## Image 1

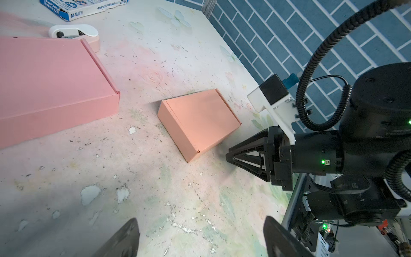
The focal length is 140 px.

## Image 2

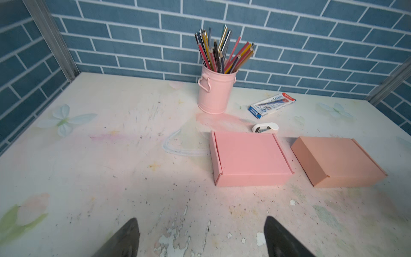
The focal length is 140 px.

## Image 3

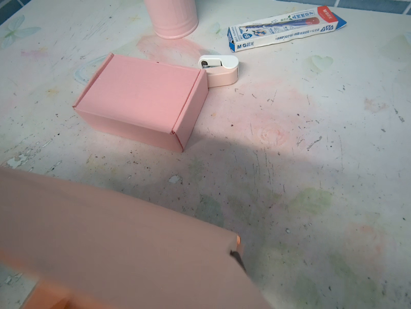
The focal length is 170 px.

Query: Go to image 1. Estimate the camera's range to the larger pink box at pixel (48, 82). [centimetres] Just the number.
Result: 16.9
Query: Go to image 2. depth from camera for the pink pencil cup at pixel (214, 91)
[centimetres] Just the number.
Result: 37.8
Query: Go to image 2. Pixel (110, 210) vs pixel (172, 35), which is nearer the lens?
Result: pixel (110, 210)
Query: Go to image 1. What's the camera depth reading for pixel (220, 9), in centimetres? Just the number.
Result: 66.4
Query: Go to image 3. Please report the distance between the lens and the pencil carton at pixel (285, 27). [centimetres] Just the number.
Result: 30.2
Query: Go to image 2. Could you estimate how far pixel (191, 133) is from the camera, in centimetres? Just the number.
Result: 37.4
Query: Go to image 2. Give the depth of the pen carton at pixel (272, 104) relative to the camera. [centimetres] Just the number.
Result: 47.7
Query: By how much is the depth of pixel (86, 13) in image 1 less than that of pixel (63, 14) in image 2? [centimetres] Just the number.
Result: 11.8
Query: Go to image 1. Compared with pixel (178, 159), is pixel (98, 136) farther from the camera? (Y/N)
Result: N
